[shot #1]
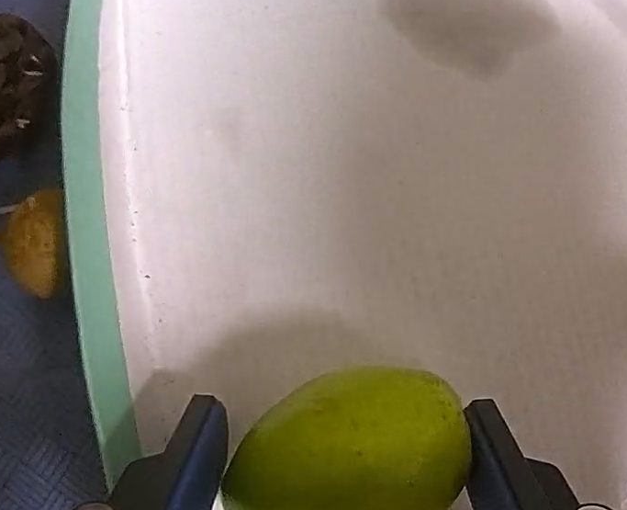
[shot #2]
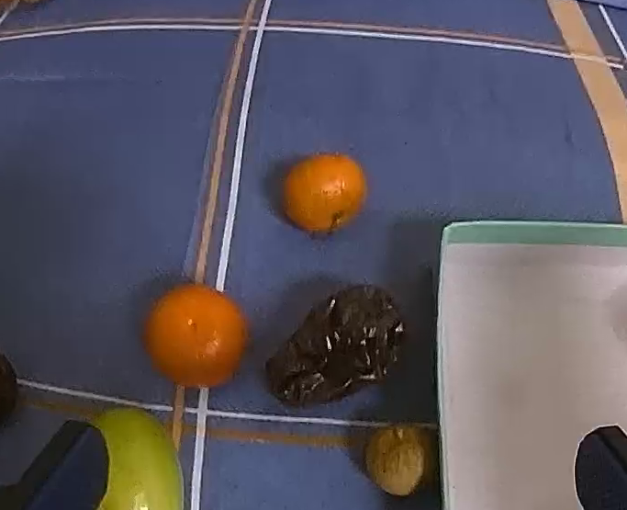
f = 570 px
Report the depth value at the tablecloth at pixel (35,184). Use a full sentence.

In camera coordinates, the tablecloth at pixel (35,184) has a depth of 26 cm.

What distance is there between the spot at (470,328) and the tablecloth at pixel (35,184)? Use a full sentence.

A straight line from the spot at (470,328) to the tablecloth at pixel (35,184) would be 22 cm long.

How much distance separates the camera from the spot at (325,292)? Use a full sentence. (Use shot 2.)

The spot at (325,292) sits 23 cm from the camera.

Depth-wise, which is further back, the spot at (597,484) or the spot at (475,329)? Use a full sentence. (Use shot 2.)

Looking at the spot at (597,484) and the spot at (475,329), the one further back is the spot at (475,329).

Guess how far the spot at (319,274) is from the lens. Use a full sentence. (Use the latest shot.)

The picture puts the spot at (319,274) at a depth of 24 cm.

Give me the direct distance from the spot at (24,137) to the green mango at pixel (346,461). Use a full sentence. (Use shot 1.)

A straight line from the spot at (24,137) to the green mango at pixel (346,461) would be 11 cm long.

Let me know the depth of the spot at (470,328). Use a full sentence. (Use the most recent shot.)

Relative to the camera, the spot at (470,328) sits at a depth of 22 cm.

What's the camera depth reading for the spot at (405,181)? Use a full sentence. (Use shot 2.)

The depth of the spot at (405,181) is 26 cm.

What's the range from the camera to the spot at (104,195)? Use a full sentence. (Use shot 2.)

By my estimate, the spot at (104,195) is 26 cm from the camera.

